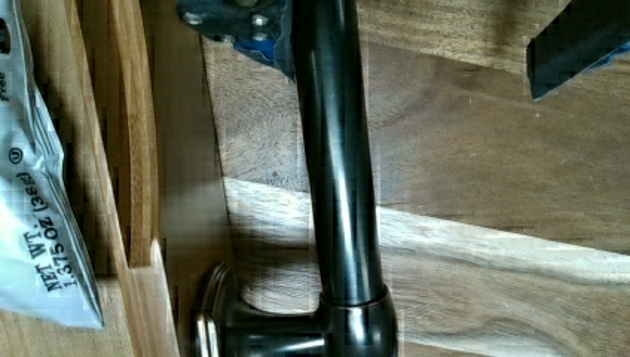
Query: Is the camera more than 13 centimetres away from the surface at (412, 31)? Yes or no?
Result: yes
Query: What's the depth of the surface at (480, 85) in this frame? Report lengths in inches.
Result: 8 inches
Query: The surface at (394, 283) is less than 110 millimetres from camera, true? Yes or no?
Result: no
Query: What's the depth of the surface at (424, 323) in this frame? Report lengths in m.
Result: 0.23 metres
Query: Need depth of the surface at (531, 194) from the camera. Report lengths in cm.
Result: 22 centimetres
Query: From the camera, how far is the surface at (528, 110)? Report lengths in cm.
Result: 22 centimetres
